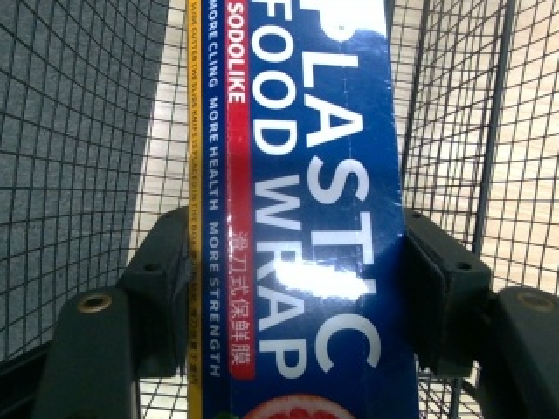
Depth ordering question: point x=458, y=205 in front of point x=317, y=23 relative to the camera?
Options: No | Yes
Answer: No
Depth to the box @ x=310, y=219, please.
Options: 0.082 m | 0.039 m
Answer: 0.082 m
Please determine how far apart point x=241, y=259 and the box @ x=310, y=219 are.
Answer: 0.017 m.
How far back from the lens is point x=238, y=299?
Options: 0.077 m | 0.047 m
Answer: 0.077 m
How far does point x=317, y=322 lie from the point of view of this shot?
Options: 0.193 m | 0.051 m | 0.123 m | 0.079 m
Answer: 0.079 m
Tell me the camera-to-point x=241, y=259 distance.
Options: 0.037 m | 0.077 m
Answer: 0.077 m
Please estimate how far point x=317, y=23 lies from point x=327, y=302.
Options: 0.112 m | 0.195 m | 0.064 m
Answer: 0.064 m
